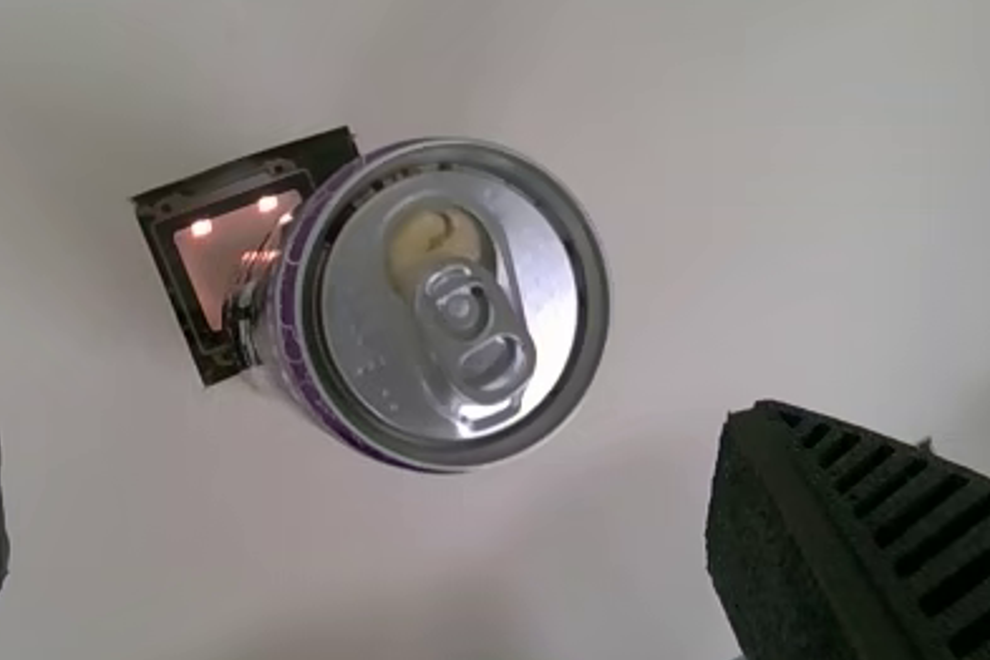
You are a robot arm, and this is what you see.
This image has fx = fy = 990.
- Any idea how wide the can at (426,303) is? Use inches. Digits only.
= 2.2
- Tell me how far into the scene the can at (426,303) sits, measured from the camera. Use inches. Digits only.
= 6.3
